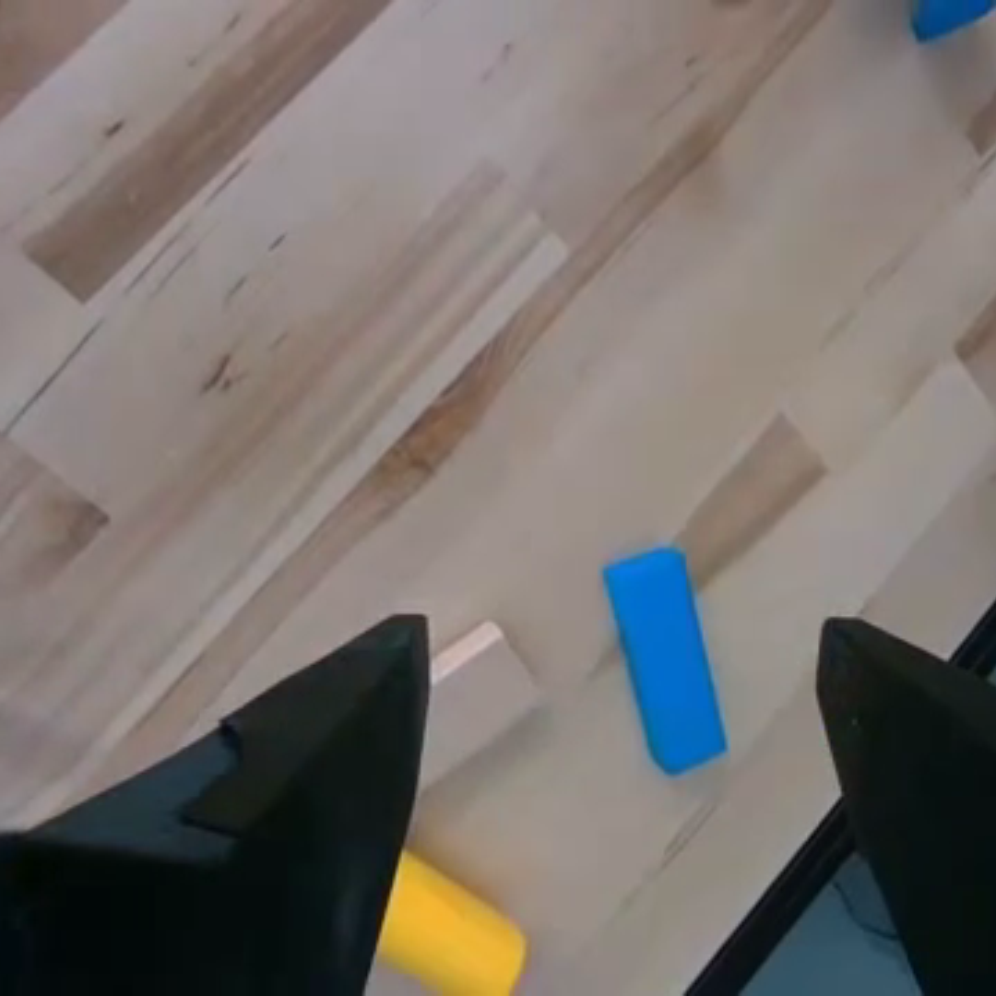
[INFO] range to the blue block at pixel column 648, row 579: 30 centimeters
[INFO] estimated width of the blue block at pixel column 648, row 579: 3 centimeters
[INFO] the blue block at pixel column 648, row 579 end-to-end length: 8 centimeters
